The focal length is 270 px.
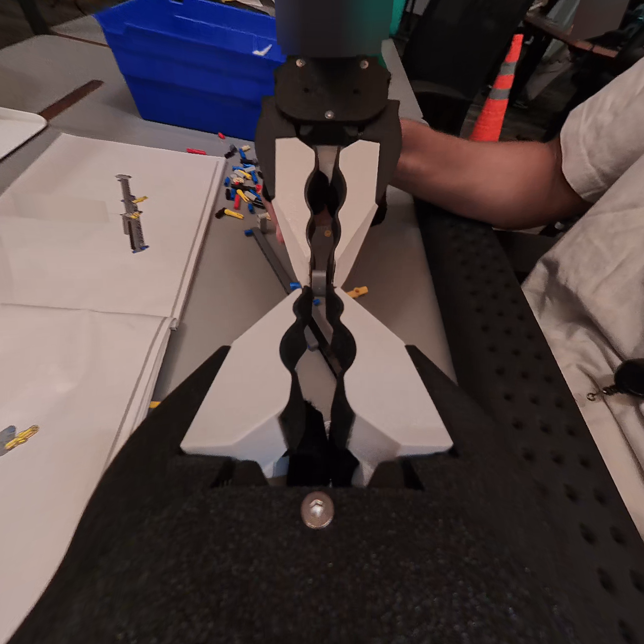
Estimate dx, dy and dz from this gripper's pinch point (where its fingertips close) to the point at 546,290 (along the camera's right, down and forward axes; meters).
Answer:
(0.260, -0.022, 0.159)

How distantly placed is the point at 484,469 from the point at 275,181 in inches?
6.73

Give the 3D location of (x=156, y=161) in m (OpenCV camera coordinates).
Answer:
(-0.207, -0.201, 0.337)

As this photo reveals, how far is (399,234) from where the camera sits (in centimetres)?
34.3

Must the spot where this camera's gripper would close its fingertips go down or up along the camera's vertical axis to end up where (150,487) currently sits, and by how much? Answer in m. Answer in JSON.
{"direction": "down", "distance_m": 0.049}

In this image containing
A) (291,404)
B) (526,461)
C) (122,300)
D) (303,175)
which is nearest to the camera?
(291,404)

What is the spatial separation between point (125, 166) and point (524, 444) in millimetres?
486

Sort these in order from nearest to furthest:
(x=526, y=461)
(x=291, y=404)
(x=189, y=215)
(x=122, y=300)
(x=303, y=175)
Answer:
(x=291, y=404), (x=303, y=175), (x=526, y=461), (x=122, y=300), (x=189, y=215)

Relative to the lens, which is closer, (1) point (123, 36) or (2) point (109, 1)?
(1) point (123, 36)

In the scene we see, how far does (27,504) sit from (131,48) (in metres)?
0.47

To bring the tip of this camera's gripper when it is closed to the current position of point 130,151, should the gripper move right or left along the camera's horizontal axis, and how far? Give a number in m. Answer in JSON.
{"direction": "left", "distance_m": 0.240}

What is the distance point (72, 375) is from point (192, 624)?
0.691 feet

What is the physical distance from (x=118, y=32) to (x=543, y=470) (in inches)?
23.77

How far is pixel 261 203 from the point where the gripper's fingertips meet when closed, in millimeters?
228

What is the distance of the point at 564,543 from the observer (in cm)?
16.4

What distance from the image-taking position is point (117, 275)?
23.7 centimetres

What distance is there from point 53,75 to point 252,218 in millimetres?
437

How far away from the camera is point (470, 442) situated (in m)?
0.07

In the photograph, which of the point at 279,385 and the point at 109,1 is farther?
the point at 109,1

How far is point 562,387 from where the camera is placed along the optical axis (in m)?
0.23

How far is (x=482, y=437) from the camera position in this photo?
0.218 ft

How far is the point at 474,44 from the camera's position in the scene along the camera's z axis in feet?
2.91

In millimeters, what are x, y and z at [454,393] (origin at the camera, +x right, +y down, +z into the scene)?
(38, 21, 78)

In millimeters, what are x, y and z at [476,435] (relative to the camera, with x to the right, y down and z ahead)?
(38, 28, 67)

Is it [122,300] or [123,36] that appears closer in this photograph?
[122,300]

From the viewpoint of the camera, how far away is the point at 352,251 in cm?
16.1

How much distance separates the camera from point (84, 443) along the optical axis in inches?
6.52
